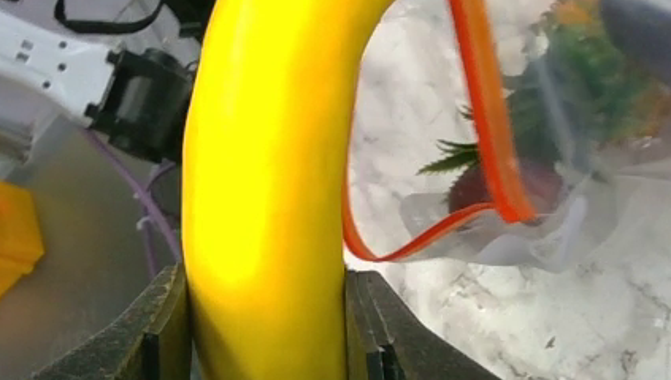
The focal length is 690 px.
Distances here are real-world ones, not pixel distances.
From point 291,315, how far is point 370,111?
465mm

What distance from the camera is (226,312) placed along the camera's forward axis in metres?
0.13

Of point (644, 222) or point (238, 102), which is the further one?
point (644, 222)

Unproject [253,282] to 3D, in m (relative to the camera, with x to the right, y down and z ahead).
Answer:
(-0.015, 0.017, 0.127)

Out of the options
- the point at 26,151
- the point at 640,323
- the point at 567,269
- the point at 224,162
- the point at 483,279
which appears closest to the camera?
the point at 224,162

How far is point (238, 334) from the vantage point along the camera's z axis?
0.422 feet

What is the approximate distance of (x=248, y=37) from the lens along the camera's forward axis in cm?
13.0

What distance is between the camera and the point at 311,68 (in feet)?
0.43

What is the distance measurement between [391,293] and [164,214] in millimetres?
595

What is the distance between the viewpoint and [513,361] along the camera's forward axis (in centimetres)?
45.5

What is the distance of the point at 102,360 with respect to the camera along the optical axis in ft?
0.29

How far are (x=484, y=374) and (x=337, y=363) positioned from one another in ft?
0.17

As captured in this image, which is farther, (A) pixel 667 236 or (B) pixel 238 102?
(A) pixel 667 236

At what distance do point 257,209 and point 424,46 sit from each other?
0.47 metres

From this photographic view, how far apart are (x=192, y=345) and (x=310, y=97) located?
5.2 cm

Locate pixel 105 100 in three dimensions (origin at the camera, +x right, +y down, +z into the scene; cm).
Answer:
(-18.5, -7.2, 54.6)

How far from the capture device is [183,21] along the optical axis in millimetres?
264

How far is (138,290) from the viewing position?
0.68 m

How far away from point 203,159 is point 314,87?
0.03m

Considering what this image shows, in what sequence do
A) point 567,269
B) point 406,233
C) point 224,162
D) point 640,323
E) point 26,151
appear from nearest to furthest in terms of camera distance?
point 224,162
point 640,323
point 567,269
point 406,233
point 26,151

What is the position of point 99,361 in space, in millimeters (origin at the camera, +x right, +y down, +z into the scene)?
(-31, 23, 89)

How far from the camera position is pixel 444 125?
0.54 m

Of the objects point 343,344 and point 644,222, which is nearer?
point 343,344
